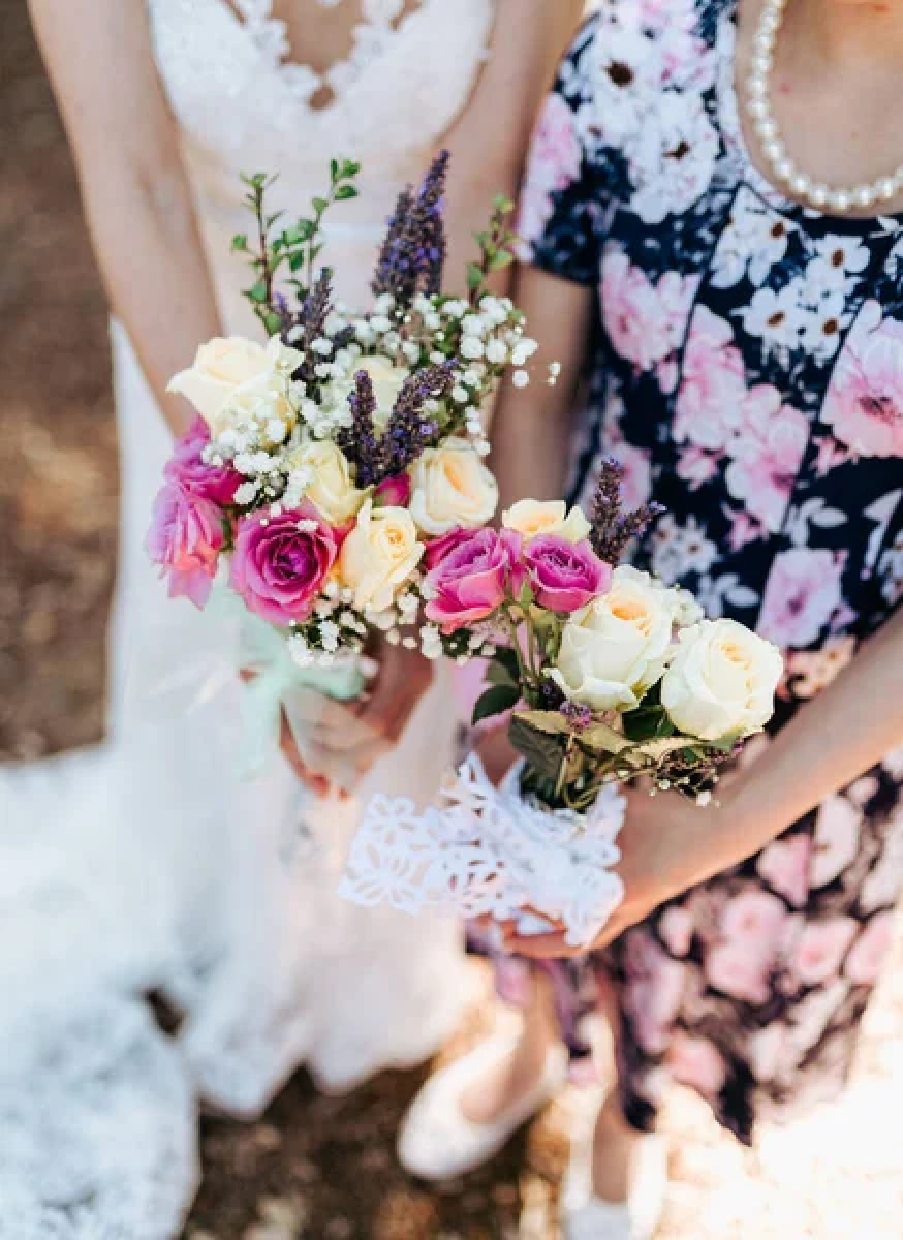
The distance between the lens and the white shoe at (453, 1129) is one hundred seventy-five centimetres.
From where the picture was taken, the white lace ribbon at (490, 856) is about one hundred twenty-one centimetres away.
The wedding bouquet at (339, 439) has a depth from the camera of one hundred eight centimetres.
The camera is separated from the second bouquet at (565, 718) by one hundred four centimetres.
